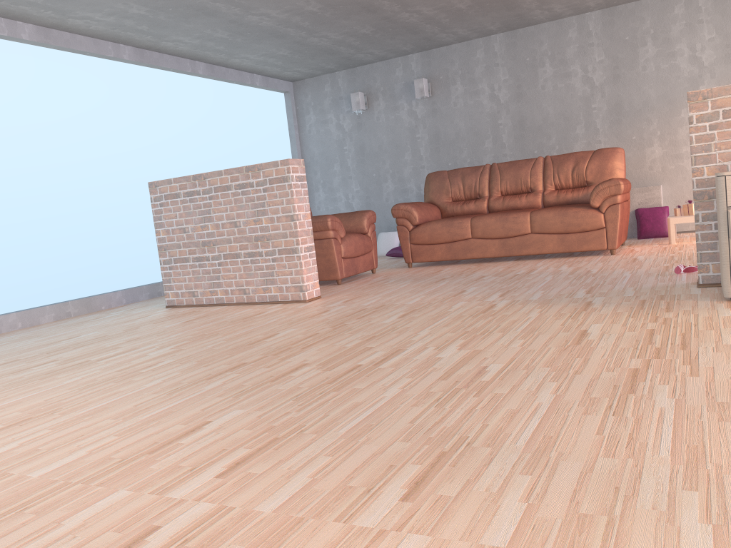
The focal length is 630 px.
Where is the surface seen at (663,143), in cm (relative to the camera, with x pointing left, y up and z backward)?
(-316, 138, -671)

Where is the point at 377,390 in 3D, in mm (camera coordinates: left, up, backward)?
(-41, -408, -2210)

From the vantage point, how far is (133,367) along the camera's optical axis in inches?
121

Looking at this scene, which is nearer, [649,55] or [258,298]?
[258,298]

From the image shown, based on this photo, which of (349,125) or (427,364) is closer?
(427,364)

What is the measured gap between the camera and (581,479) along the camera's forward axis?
1.37 m

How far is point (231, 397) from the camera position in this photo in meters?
2.34

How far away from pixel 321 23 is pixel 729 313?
474 centimetres

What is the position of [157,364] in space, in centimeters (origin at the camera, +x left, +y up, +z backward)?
(101, -44, -308)

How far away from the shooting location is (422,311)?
372 centimetres

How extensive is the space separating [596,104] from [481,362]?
545 centimetres

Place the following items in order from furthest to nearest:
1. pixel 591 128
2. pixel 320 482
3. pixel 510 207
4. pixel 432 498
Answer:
pixel 591 128 > pixel 510 207 > pixel 320 482 > pixel 432 498

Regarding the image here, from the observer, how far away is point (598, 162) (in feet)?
20.0

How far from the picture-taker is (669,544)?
109 centimetres

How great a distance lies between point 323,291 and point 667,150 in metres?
4.10

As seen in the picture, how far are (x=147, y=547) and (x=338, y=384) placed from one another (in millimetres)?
1127

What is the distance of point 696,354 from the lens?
220 cm

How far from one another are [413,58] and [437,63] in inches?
12.8

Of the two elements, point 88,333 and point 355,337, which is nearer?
point 355,337

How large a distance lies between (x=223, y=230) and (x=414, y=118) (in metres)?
3.83

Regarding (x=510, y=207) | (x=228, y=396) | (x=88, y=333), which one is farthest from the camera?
(x=510, y=207)

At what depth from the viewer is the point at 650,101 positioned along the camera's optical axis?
6.71 metres

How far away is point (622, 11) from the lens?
22.0 ft
